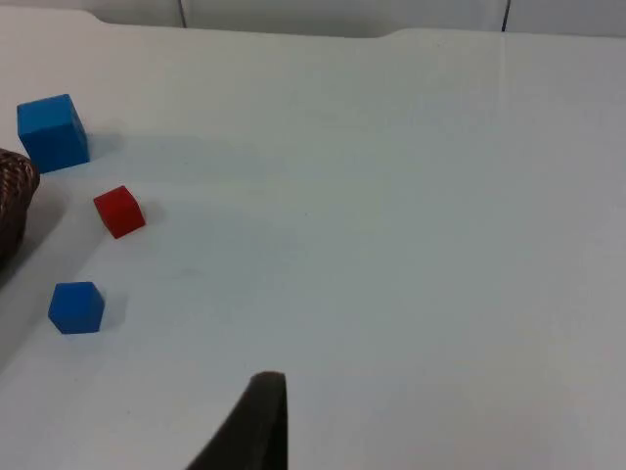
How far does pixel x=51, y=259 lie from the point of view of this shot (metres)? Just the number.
0.512
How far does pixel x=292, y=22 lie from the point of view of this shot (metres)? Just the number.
0.756
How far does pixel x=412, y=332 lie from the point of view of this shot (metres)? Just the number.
0.448
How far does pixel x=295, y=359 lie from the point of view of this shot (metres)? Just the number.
0.438
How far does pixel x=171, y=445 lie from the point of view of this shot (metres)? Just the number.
0.400
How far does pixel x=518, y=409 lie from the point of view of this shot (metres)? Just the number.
0.405
